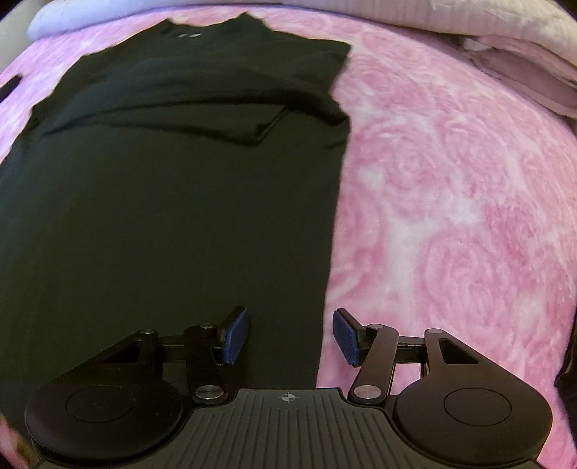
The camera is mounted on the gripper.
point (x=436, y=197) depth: 20.9 cm
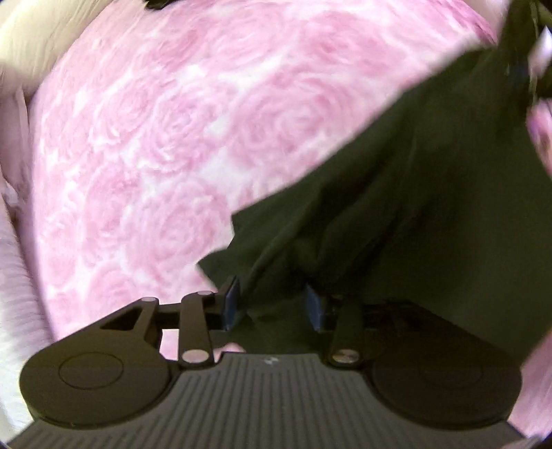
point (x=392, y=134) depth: 14.8 cm
